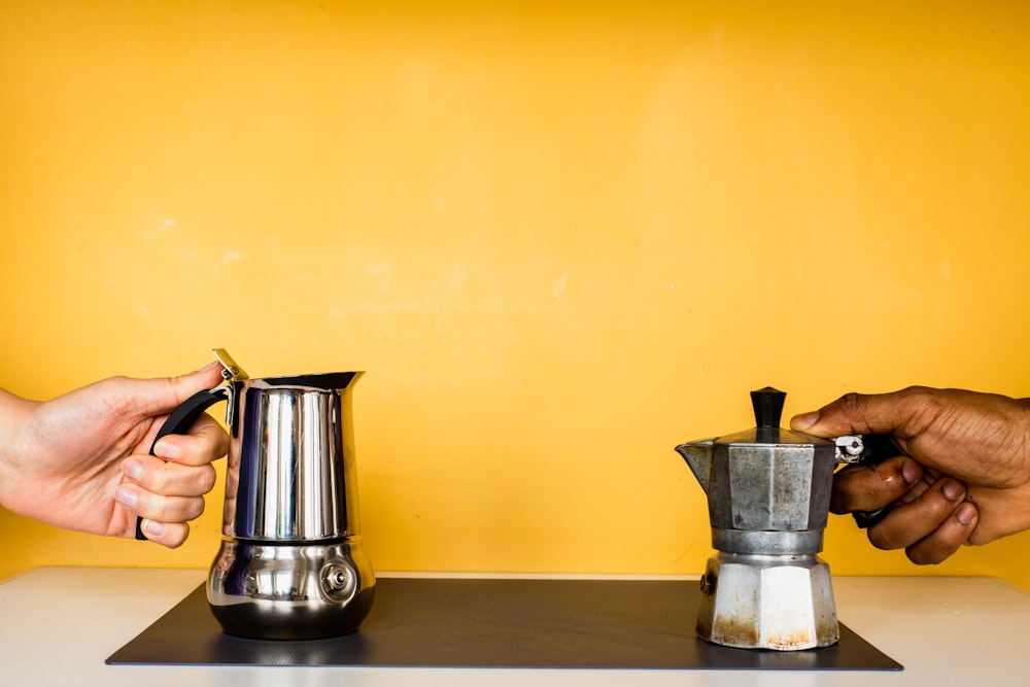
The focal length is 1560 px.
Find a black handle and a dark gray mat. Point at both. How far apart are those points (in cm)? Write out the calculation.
Black handle: pixel (183, 425), depth ≈ 100.6 cm
Dark gray mat: pixel (496, 633), depth ≈ 99.2 cm
Offset across the image ≈ 24.1 cm
Depth offset = 100.6 - 99.2 = 1.4 cm
Straight-line distance = sqrt(offset across the image^2 + depth offset^2) = sqrt(24.1^2 + 1.4^2) = 24.1 cm
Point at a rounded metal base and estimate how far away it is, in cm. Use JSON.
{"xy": [289, 588], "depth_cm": 94.5}
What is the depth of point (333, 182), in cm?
121.2
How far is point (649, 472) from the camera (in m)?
1.22
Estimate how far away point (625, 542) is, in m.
1.22
